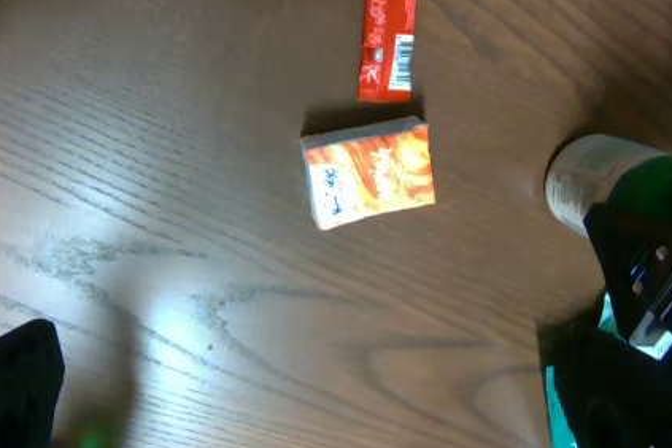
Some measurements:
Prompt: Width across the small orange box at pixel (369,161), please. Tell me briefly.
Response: Around 7.2 cm, I'd say.

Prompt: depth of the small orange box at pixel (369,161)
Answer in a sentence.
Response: It's 29.4 cm away.

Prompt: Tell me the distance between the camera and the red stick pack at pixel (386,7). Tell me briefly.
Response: Looks like 29.3 cm.

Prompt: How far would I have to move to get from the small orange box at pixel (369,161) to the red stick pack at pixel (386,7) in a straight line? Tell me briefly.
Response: About 8.8 cm.

